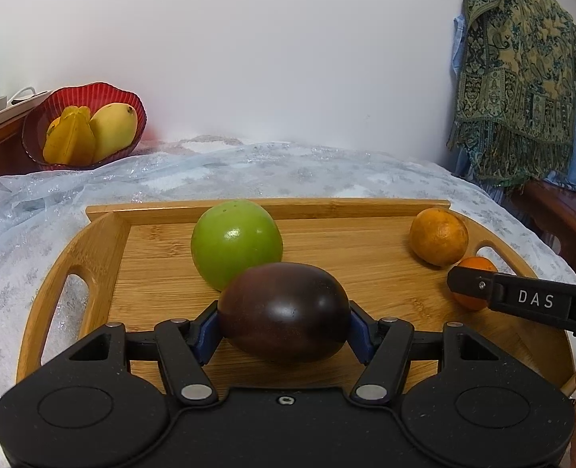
Operator: Looking at this photo, what's the depth of the round green fruit near x=236, y=243?
a) 36.2cm b) 17.0cm
Robot: b
Operator: Guess how far the dull orange near x=439, y=235 is from the lens.
a) 46.9cm b) 21.8cm
Robot: b
Operator: The dark purple passion fruit near x=283, y=311 vs the bamboo tray near x=100, y=237: is the first one nearer the camera?
a) No b) Yes
Robot: b
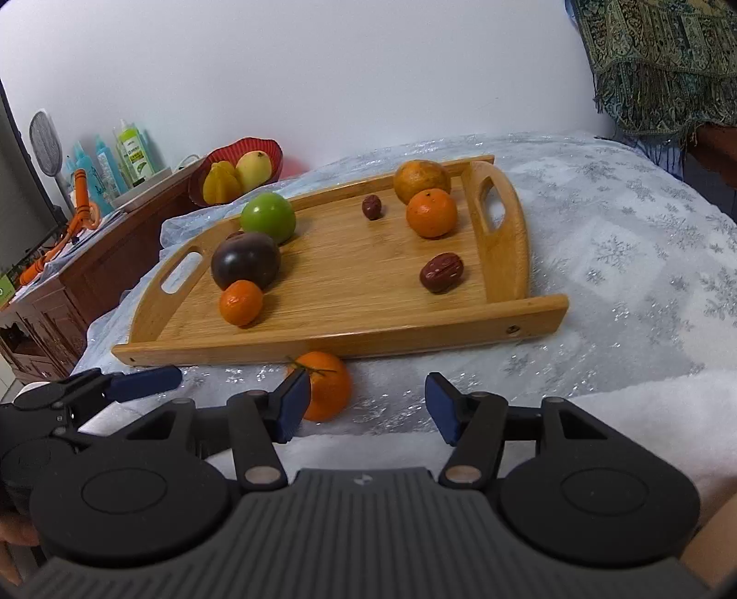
Operator: Looking at this photo, what's the depth of the spot at pixel x=289, y=3?
a) 53.9cm b) 30.7cm c) 94.6cm
Robot: a
Operator: Guess how far the tangerine near x=330, y=387 is from the lens.
a) 18.0cm b) 8.5cm
Robot: a
Operator: The wooden tray near x=502, y=318 vs the white snowflake-patterned cloth near x=636, y=258: is the first one nearer the camera?
a) No b) Yes
Robot: b
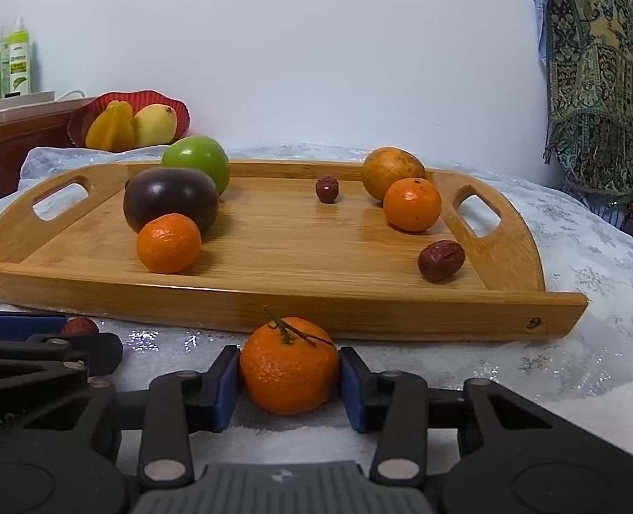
Operator: Looking at this photo, what's the depth of the spot at pixel x=208, y=268?
a) 10.7cm b) 22.6cm
Robot: b
Operator: Guess how far the spot at pixel x=441, y=344 is from the lens.
a) 38.0cm b) 18.4cm
Robot: b
Operator: The spot at pixel x=183, y=99 vs the stemmed mandarin near x=289, y=365: is the first one nearer the camera?
a) No b) Yes
Robot: a
